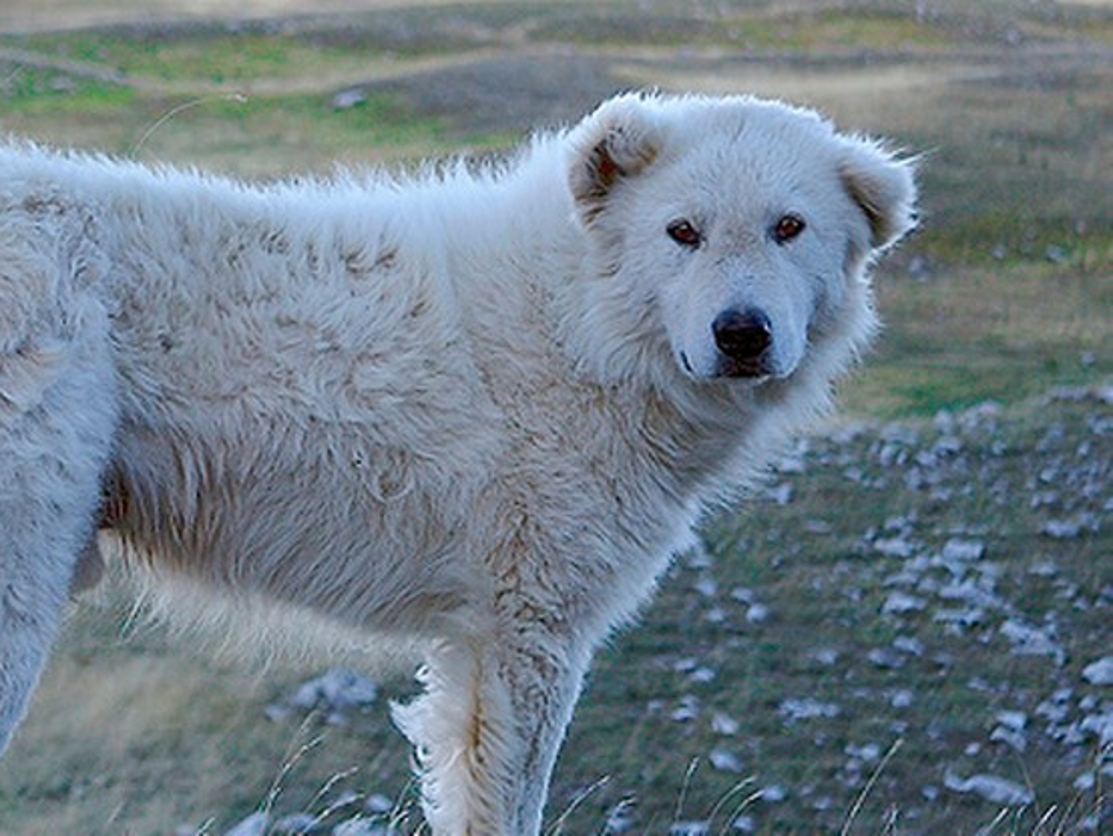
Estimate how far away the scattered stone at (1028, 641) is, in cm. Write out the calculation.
Edges: (998, 629), (1065, 654)
Physical size: about 31.9 cm
Size in the image = sqrt((1065 - 998)^2 + (654 - 629)^2) = 72 px
Focal length: about 1970 px
Depth = focal length * physical size / size in the image = 1970 * 31.9 / 72 = 872.8 cm
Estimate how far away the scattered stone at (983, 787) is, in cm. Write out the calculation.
Edges: (943, 776), (1033, 799)
Physical size: about 35.1 cm
Size in the image = sqrt((1033 - 943)^2 + (799 - 776)^2) = 93 px
Depth = focal length * physical size / size in the image = 1970 * 35.1 / 93 = 743.5 cm
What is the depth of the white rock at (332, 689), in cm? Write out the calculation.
Edges: (290, 694), (377, 693)
Physical size: about 36.4 cm
Size in the image = sqrt((377 - 290)^2 + (694 - 693)^2) = 87 px
Depth = focal length * physical size / size in the image = 1970 * 36.4 / 87 = 824.2 cm
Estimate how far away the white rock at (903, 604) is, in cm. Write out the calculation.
Edges: (883, 603), (925, 606)
Physical size: about 19.7 cm
Size in the image = sqrt((925 - 883)^2 + (606 - 603)^2) = 42 px
Depth = focal length * physical size / size in the image = 1970 * 19.7 / 42 = 924.0 cm
